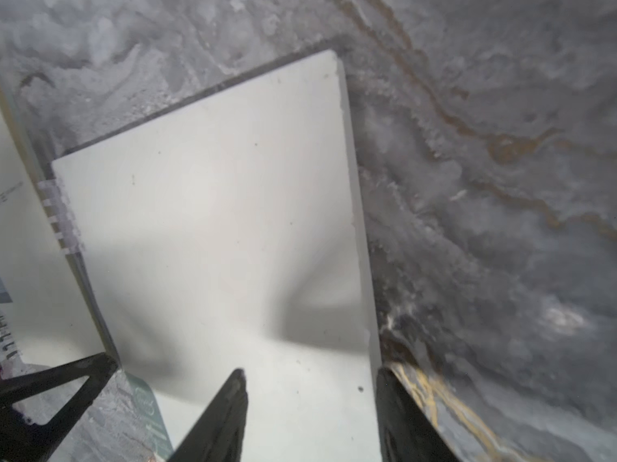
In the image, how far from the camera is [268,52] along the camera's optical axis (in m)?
0.093

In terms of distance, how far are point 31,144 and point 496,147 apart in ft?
0.819

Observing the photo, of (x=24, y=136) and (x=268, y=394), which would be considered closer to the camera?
(x=268, y=394)

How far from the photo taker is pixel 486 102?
71mm

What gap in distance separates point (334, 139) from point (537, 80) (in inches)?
2.12

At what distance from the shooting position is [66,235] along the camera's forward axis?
181 mm

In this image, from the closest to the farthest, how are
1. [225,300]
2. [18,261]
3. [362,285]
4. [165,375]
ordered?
1. [362,285]
2. [225,300]
3. [165,375]
4. [18,261]

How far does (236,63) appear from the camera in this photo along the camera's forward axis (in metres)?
0.099

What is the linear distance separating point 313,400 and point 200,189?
10.1cm

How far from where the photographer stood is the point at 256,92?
0.095m

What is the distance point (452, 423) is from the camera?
0.099m

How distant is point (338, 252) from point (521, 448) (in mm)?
87

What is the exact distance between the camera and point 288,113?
92mm

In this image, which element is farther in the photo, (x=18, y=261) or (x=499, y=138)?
(x=18, y=261)

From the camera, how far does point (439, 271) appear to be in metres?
0.088

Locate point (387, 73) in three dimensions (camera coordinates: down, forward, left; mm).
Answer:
(-44, 80, -23)

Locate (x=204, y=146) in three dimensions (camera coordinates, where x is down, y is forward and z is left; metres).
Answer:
(-0.031, 0.109, 0.041)

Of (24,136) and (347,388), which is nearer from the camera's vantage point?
(347,388)

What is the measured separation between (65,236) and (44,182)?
34 mm

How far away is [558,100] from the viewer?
6.5cm

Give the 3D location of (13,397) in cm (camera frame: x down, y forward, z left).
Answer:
(9.5, 17.0, 18.0)

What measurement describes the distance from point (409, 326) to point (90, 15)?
7.30 inches

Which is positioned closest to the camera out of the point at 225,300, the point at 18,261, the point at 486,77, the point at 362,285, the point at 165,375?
the point at 486,77
